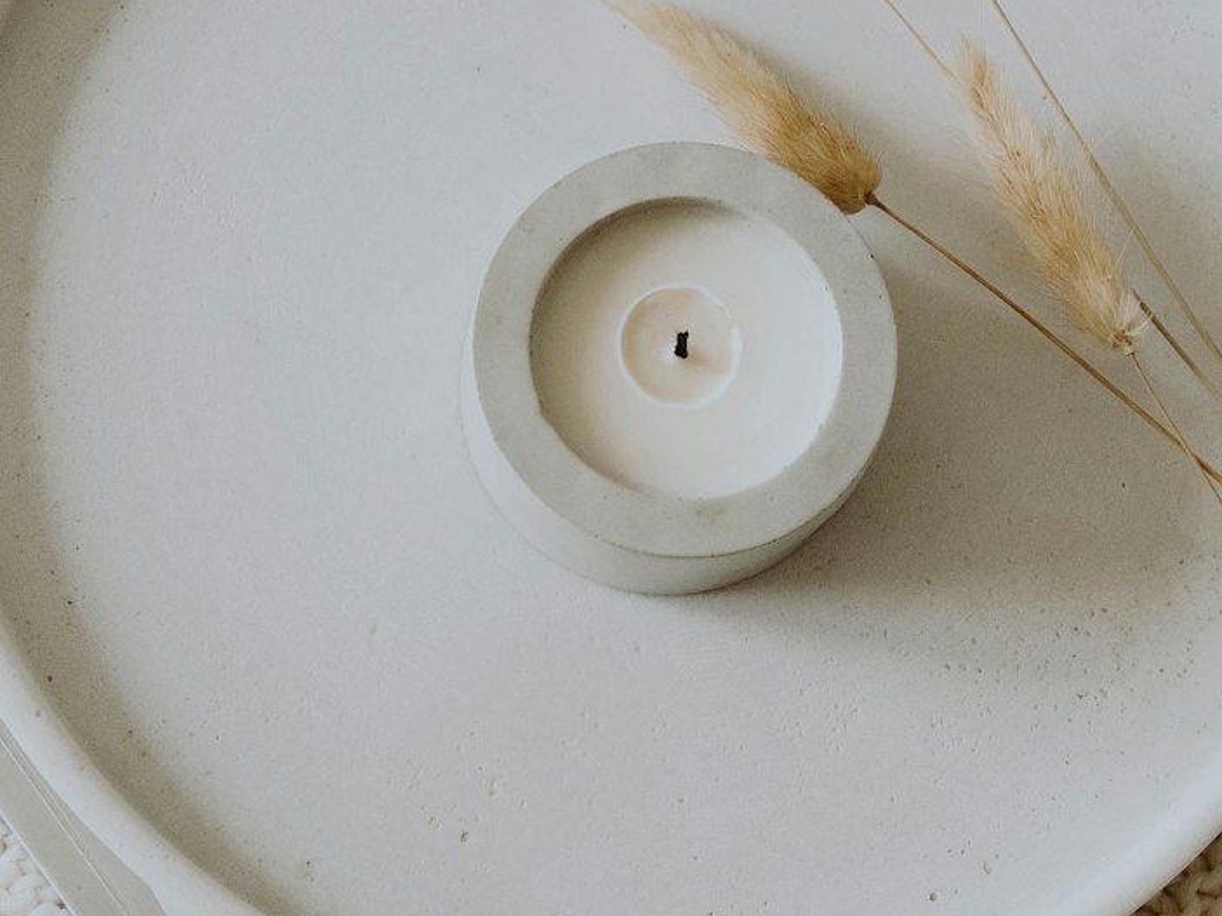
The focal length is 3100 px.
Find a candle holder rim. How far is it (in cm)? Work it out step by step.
Position in the image: (650, 508)
Endpoints: (482, 277), (876, 440)
Span in the image = √((876 - 482)² + (440 - 277)²) = 426 px
True span ≈ 8.1 cm
Depth = focal length × true span / span in the image = 3100 × 8.1 / 426 = 58.9 cm
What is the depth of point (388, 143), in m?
0.63
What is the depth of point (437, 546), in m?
0.63
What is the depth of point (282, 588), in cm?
62.8
